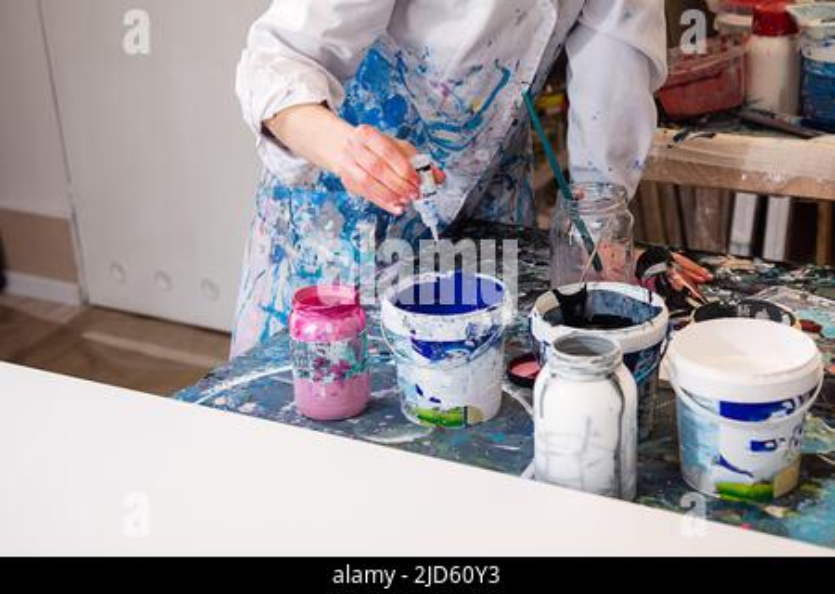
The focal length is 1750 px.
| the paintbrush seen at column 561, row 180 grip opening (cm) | 1 |
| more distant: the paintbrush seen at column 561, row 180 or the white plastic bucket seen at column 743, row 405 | paintbrush |
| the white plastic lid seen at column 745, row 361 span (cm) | 15 |
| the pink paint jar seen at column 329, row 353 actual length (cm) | 14 |
